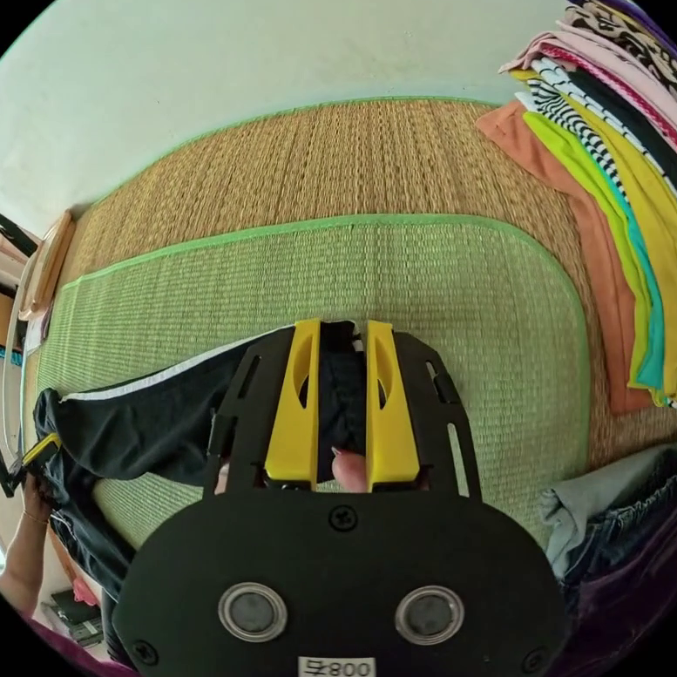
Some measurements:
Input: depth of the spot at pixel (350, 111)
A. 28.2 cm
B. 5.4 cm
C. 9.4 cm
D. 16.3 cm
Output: A
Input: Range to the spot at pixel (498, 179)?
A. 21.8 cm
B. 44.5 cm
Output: A
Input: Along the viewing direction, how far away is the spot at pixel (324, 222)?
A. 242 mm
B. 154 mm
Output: A
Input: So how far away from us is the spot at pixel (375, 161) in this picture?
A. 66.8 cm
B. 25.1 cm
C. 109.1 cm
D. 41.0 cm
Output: B
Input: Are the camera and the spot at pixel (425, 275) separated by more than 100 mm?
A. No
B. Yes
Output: B
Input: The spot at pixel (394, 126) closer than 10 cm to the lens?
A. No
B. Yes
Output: A
